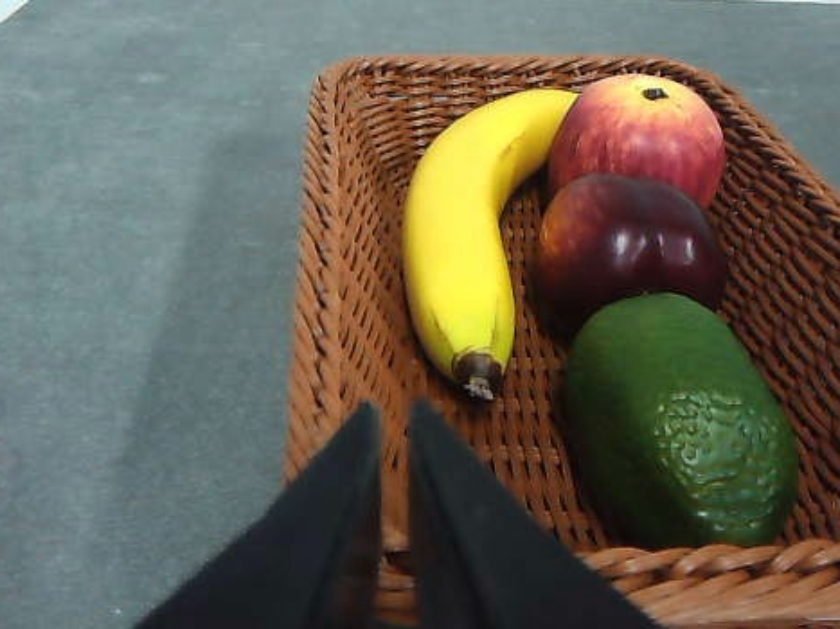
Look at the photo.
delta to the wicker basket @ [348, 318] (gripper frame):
Left: 1.5 cm, down: 4.1 cm and forward: 11.6 cm.
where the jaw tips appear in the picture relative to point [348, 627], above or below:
Above.
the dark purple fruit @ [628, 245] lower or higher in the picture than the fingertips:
Higher.
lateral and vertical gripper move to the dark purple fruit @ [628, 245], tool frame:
Right: 7.6 cm and down: 2.9 cm.
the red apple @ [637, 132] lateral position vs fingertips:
Right: 9.3 cm.
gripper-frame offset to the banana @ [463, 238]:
Right: 2.3 cm, down: 3.3 cm and forward: 16.4 cm.
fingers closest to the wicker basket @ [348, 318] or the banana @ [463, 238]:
The wicker basket.
